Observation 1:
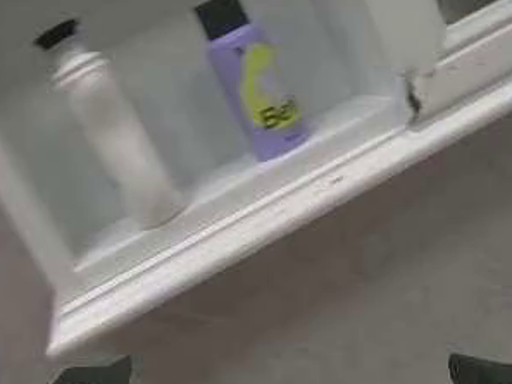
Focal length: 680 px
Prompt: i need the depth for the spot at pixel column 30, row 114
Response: 0.254 meters

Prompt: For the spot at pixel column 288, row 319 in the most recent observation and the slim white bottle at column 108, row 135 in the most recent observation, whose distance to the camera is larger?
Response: the spot at pixel column 288, row 319 in the most recent observation

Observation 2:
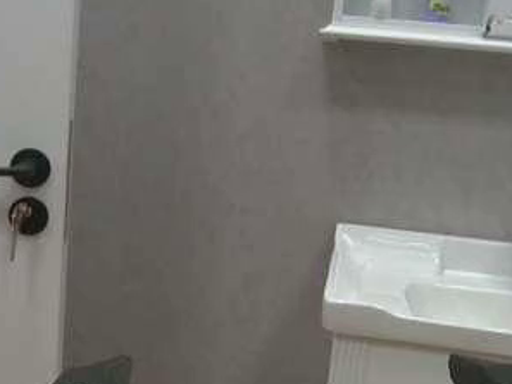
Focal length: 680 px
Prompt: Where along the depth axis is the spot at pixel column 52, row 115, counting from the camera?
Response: 0.299 meters

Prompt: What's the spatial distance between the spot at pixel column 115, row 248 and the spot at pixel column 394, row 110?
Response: 0.189 meters

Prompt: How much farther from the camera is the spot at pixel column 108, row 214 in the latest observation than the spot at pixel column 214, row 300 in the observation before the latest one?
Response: 0.146 meters

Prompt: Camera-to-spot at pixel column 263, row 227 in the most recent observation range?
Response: 0.414 meters

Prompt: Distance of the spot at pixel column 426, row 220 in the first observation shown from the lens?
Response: 0.286 meters

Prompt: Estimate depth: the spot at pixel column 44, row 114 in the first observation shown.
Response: 0.255 meters

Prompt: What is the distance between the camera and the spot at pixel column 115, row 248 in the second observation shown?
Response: 0.423 meters

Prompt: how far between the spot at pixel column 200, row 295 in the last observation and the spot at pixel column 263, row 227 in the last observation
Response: 0.058 meters

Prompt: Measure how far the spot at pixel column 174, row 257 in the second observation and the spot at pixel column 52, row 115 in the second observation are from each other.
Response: 0.149 meters

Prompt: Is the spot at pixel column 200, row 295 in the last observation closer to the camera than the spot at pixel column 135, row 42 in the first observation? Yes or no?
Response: no

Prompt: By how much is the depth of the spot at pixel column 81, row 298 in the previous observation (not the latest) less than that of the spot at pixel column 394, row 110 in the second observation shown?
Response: 0.173 meters

